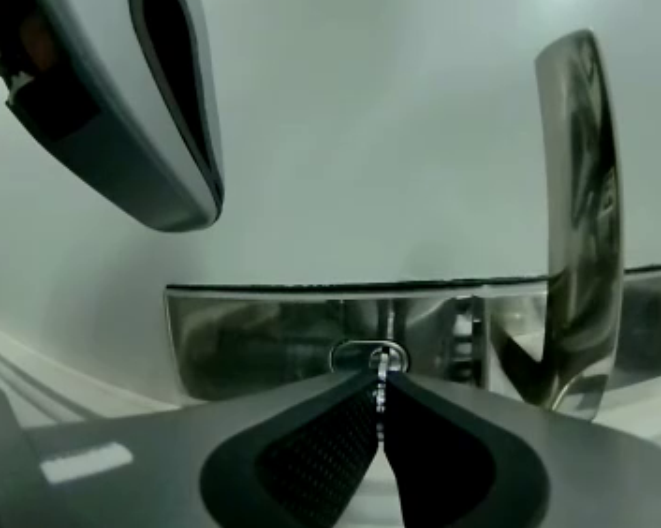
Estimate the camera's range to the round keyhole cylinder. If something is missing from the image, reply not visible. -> I'd say 13.6 centimeters.
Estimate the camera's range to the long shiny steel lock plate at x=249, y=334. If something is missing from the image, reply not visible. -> Depth: 15.6 centimeters.
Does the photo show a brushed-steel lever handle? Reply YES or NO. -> YES
